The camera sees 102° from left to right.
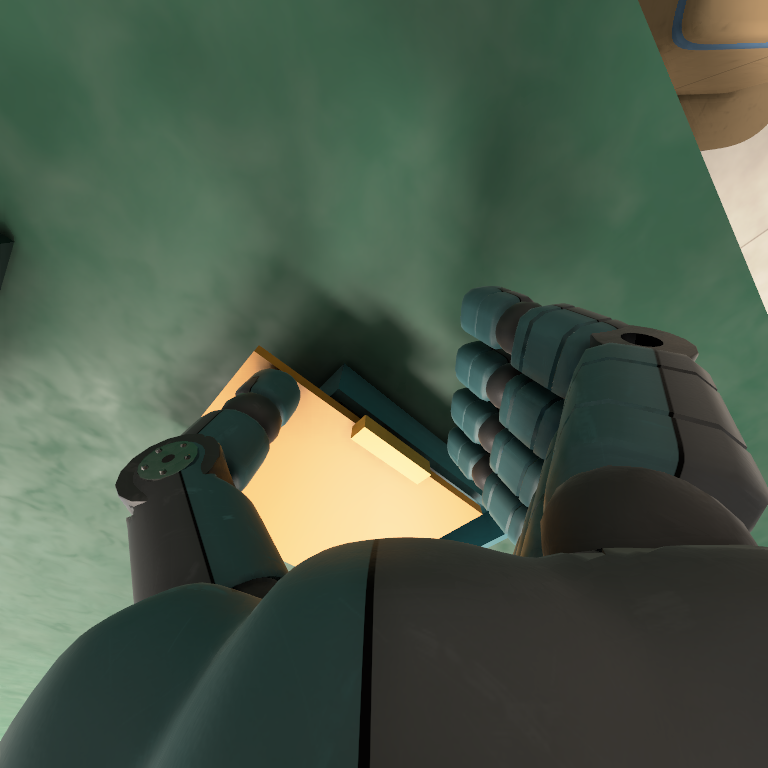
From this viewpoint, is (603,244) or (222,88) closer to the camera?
(222,88)

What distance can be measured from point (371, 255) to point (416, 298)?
4.0 cm

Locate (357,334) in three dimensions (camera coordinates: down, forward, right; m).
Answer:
(-0.036, 0.222, -0.019)

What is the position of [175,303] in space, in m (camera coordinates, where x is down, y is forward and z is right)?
(-0.055, 0.210, -0.142)

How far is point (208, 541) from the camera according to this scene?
0.080 meters

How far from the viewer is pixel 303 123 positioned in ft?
0.525

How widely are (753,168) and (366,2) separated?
123.1 cm

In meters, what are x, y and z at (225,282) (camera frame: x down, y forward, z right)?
(-0.067, 0.203, -0.104)

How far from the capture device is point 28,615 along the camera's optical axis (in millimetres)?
463

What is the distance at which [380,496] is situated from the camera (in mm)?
237

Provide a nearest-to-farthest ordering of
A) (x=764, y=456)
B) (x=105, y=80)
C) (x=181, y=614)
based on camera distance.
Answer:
(x=181, y=614)
(x=105, y=80)
(x=764, y=456)

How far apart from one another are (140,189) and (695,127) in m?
0.945

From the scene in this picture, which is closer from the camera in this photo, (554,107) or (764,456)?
(554,107)

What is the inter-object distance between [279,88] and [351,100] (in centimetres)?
3.6

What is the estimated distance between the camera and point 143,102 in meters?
0.156

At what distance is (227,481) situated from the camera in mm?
114

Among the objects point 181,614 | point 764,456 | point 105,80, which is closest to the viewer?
point 181,614

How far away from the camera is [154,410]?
0.848ft

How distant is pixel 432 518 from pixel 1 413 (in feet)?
1.225

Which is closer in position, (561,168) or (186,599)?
(186,599)

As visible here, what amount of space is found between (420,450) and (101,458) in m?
0.298

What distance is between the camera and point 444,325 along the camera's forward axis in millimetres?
218

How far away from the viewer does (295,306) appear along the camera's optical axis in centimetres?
21.1
